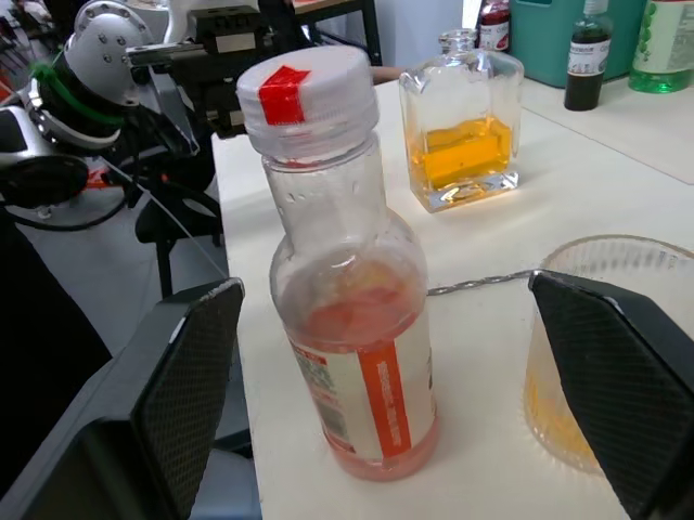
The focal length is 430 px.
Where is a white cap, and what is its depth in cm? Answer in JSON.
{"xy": [307, 100], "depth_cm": 10.9}
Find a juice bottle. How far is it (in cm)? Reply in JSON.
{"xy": [348, 271], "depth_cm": 14.8}
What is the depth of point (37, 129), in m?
0.316
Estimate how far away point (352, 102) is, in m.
0.115
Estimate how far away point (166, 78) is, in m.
0.193
